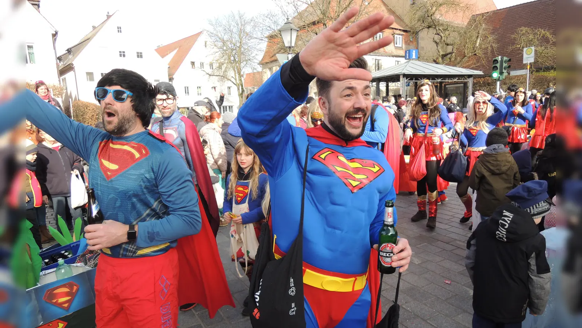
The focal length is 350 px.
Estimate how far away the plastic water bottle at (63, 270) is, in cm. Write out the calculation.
Edge pixels: (60, 259), (65, 278)
Real size ≈ 15.2 cm
Apparent size = √((65 − 60)² + (278 − 259)²) = 20 px
Depth = focal length × real size / apparent size = 350 × 15.2 / 20 = 266.0 cm
